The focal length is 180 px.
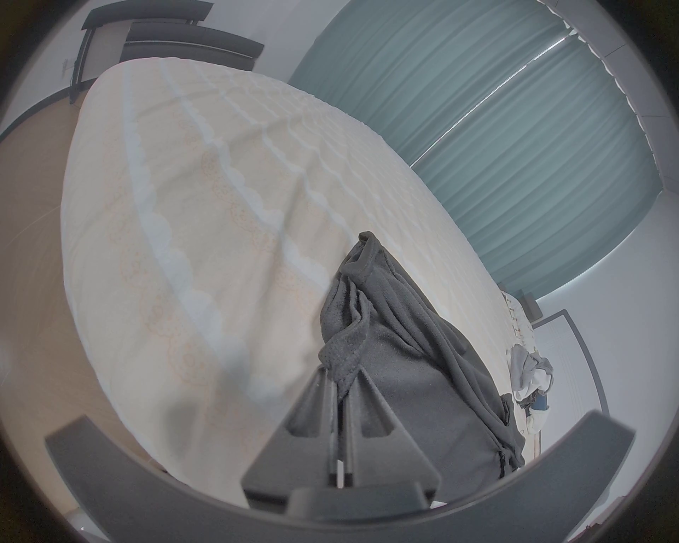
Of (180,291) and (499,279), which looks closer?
(180,291)

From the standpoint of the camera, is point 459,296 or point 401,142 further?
point 401,142

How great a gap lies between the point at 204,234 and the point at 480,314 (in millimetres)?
554

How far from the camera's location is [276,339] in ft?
0.316

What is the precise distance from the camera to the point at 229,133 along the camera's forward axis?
15.4cm

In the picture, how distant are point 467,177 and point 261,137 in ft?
5.214

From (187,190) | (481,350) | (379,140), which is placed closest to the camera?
(187,190)

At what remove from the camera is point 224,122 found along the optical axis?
0.523 feet

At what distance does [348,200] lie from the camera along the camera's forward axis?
0.231 metres

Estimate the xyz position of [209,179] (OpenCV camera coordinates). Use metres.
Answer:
(-0.101, -0.072, 0.117)

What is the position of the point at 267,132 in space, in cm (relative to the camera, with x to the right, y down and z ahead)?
(-9.4, -18.6, 20.1)

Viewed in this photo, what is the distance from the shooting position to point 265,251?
120 mm

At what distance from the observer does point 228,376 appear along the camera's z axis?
2.84 inches

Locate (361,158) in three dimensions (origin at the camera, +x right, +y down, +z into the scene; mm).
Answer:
(54, -263, 389)

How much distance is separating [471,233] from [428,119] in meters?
0.996

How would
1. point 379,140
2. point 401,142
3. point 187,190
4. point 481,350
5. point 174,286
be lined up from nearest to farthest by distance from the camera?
1. point 174,286
2. point 187,190
3. point 481,350
4. point 379,140
5. point 401,142

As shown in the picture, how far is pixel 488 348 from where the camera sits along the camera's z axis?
328 millimetres

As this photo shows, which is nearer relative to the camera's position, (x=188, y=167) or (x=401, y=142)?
(x=188, y=167)

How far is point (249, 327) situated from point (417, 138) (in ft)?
5.614

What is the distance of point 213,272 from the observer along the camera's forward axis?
0.092 m

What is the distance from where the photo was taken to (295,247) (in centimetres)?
13.8

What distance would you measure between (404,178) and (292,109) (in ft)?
1.474

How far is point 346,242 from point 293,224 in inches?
2.25
